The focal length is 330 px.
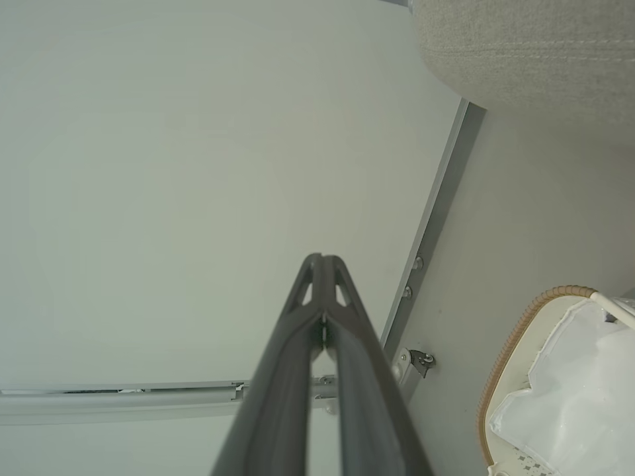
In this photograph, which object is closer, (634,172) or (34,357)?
(634,172)

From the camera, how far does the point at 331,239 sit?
78.2 centimetres

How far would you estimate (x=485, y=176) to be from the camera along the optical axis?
0.718m

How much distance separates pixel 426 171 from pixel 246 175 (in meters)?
0.397

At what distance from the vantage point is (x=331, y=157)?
696 millimetres

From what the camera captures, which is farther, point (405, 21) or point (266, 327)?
point (266, 327)

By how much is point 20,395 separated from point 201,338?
1.634ft

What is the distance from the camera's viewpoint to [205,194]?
0.689 m

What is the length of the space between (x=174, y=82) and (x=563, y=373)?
75.9 cm

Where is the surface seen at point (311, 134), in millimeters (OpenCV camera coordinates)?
(-12, -209, 671)

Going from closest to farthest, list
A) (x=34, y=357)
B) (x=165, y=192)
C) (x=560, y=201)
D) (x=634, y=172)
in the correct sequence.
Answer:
1. (x=634, y=172)
2. (x=560, y=201)
3. (x=165, y=192)
4. (x=34, y=357)

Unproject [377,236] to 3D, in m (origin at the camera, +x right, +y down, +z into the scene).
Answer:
(0.147, -0.004, 0.796)

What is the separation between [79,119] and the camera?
57.7cm

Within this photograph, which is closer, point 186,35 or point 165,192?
point 186,35

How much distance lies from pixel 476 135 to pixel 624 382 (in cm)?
56.3

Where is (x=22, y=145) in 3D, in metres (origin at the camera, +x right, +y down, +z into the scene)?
(-0.534, -0.169, 0.571)

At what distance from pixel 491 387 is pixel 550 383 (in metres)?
0.072

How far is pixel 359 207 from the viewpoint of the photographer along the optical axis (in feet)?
2.478

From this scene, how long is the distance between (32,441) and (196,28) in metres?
1.011

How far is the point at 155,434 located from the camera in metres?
0.777

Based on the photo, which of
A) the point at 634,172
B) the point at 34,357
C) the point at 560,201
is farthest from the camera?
the point at 34,357

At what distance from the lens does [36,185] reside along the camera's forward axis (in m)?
0.604

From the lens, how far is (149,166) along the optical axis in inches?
25.25
